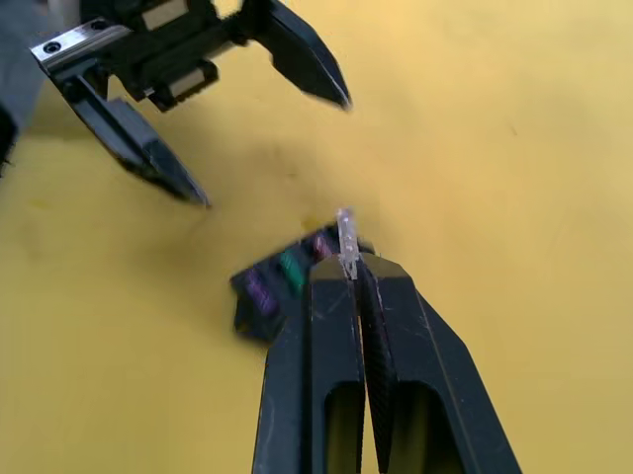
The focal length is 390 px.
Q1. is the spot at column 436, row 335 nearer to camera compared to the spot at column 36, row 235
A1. yes

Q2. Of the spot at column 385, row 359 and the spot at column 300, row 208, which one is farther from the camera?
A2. spot at column 300, row 208

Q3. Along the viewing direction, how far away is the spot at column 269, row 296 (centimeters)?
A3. 17

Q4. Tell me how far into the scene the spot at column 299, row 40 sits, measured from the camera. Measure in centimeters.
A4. 18

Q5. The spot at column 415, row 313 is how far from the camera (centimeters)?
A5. 7

